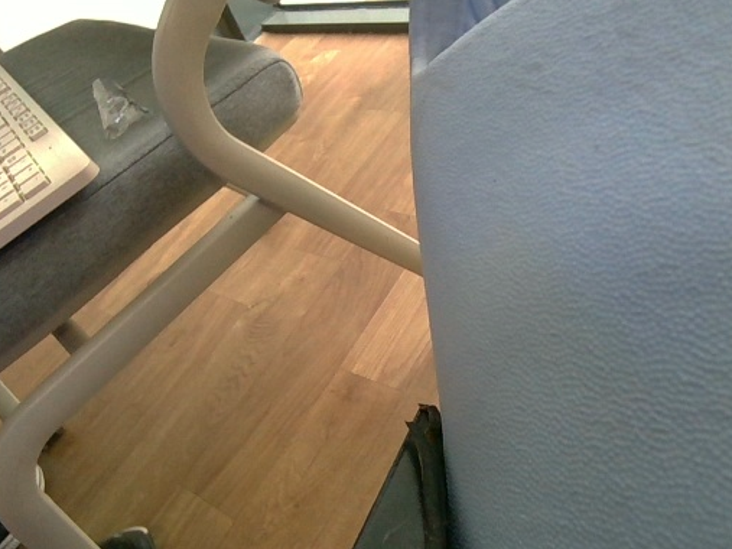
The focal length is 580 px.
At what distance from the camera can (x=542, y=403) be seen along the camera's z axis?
66 mm

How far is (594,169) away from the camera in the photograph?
6.1 cm

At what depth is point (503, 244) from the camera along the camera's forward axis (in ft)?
0.225

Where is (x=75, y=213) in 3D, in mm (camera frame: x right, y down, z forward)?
(-171, -36, 352)

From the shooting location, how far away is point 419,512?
69mm

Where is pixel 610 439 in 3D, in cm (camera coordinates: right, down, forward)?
(2.6, 1.8, 5.9)

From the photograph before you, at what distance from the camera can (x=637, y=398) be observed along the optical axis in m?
0.058

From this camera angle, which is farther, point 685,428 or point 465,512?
point 465,512

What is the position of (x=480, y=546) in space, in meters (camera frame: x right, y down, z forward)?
(0.015, 0.035, 0.072)

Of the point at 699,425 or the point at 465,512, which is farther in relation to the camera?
the point at 465,512

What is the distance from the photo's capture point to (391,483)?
0.235 ft

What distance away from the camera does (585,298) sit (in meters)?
0.061

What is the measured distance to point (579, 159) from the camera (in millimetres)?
62

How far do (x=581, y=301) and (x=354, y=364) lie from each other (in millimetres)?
891

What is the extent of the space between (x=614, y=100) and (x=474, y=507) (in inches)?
2.07

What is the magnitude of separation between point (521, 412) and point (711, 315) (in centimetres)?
2.4

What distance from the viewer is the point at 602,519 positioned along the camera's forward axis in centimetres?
5.9

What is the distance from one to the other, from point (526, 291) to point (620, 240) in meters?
0.012
